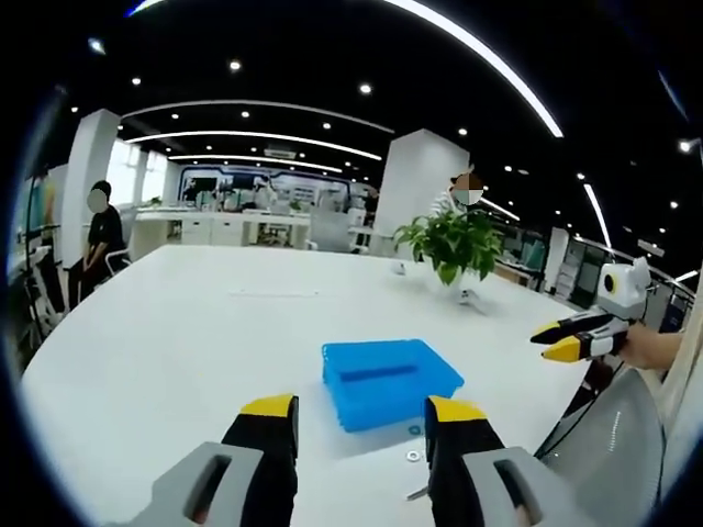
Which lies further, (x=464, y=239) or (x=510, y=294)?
(x=510, y=294)

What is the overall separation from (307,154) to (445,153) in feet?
10.513

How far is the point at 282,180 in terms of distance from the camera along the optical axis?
14.899ft

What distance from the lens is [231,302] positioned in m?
0.465

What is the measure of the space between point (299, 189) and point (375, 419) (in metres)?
5.188

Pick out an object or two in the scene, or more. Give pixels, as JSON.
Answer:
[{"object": "smooth white table", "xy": [166, 351]}]

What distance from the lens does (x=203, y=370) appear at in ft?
0.837

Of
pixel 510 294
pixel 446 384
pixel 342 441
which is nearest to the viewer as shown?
pixel 342 441

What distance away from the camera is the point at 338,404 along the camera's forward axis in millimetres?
235

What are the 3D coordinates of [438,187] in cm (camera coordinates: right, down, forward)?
(99.8, -131.8, 280.8)

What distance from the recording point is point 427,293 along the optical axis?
2.665ft

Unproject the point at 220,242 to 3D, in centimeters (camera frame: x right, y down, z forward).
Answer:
(-158.7, -47.2, 215.6)

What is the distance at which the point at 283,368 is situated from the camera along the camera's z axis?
12.43 inches

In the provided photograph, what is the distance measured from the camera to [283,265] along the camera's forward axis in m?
0.830

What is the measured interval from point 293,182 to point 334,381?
17.080 ft

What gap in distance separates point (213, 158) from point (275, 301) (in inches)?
219.42

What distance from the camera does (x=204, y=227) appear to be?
2.026 m

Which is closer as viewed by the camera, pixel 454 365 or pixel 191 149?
pixel 454 365
